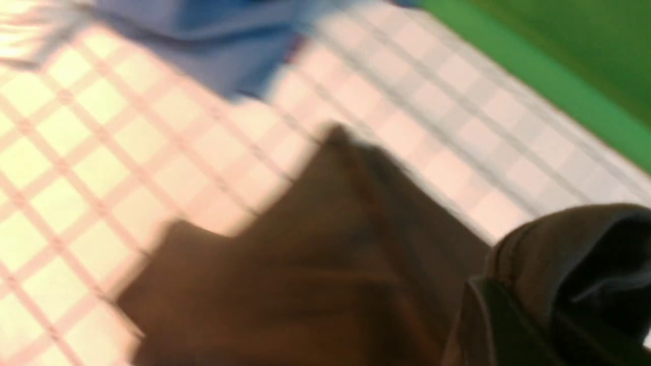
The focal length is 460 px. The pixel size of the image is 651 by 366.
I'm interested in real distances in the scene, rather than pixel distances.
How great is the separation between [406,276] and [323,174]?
10.3cm

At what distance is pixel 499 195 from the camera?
1.225 ft

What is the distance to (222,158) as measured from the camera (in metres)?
0.378

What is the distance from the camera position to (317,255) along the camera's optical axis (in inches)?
13.60

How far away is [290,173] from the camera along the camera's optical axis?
0.374 meters

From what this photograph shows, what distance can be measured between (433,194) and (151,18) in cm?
27.6

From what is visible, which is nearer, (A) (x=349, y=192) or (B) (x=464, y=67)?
(A) (x=349, y=192)

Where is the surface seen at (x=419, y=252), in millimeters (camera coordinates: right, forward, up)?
(64, 348, -46)

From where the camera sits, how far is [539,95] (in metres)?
0.408

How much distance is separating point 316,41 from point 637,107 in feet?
0.911

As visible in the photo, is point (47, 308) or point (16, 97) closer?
point (47, 308)

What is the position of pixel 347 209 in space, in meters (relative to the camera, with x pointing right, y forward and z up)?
(0.010, 0.360, -0.014)

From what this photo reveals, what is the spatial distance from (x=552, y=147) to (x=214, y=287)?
0.295 m

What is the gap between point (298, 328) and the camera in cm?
32.5

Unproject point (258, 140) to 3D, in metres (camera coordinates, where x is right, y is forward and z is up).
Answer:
(-0.064, 0.385, 0.043)

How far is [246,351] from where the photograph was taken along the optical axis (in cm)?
31.8

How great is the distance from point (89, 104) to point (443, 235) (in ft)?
1.024

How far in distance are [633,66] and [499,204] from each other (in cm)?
15.2

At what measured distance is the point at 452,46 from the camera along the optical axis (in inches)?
16.68

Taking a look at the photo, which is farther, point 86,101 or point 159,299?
point 86,101

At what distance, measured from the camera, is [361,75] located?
409 millimetres
